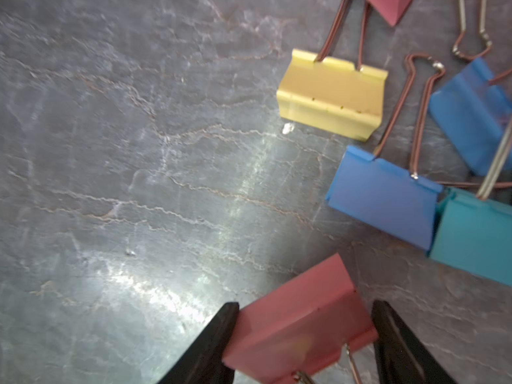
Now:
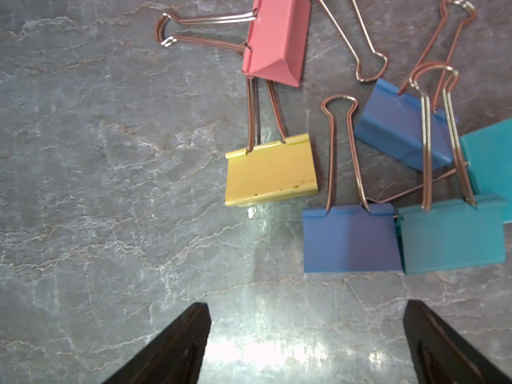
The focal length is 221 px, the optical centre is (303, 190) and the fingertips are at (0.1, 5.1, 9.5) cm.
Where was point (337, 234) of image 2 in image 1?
[375, 185]
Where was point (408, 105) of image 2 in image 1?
[492, 100]
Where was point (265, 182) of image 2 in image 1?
[325, 94]
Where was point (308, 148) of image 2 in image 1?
[381, 86]
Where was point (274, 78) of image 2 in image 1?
[377, 6]
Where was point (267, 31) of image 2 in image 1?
out of view
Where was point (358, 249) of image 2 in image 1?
[390, 210]
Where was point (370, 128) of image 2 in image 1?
[452, 98]
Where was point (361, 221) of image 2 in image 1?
[404, 185]
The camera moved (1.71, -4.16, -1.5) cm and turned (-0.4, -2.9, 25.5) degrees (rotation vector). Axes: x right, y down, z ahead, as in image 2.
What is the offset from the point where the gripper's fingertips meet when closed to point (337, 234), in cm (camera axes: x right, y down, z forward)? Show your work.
Match in image 1: (375, 185)
Lens distortion: small
Corrected for the turn = (375, 185) rotated by (0.4, 2.9, -25.5) degrees = (378, 150)
Disparity in y = 150 - 234 = -84 px
Pixels from centre = 150 - 190 = -40 px
Depth = (focal length * move down - pixels from centre * move ahead) / disparity = (221 * (-4.16) - (-40) * (-1.5)) / (-84) = (-919.36 - 60) / (-84) = -979.36 / (-84) = 11.7 cm
Right of the camera = (x - centre x) * depth / focal length = (337 - 303) * 11.7 / 221 = 1.8 cm
Down from the camera = (y - centre y) * depth / focal length = (234 - 190) * 11.7 / 221 = 2.3 cm
From the fingertips = (right, down, depth) - fingertips = (1.8, 2.3, 11.7) - (0.1, 5.1, 9.5) = (1.7, -2.8, 2.2) cm
Is that point where the fingertips would close? no
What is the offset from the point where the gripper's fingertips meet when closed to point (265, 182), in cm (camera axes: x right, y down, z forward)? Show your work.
Match in image 1: (325, 94)
Lens distortion: small
Corrected for the turn = (325, 94) rotated by (0.4, 2.9, -25.5) degrees = (292, 90)
Disparity in y = 90 - 182 = -92 px
Pixels from centre = 90 - 190 = -100 px
Depth = (focal length * move down - pixels from centre * move ahead) / disparity = (221 * (-4.16) - (-100) * (-1.5)) / (-92) = (-919.36 - 150) / (-92) = -1069.36 / (-92) = 11.6 cm
Right of the camera = (x - centre x) * depth / focal length = (265 - 303) * 11.6 / 221 = -2.0 cm
Down from the camera = (y - centre y) * depth / focal length = (182 - 190) * 11.6 / 221 = -0.4 cm
From the fingertips = (right, down, depth) - fingertips = (-2.0, -0.4, 11.6) - (0.1, 5.1, 9.5) = (-2.1, -5.5, 2.1) cm
Is that point where the fingertips would close? no
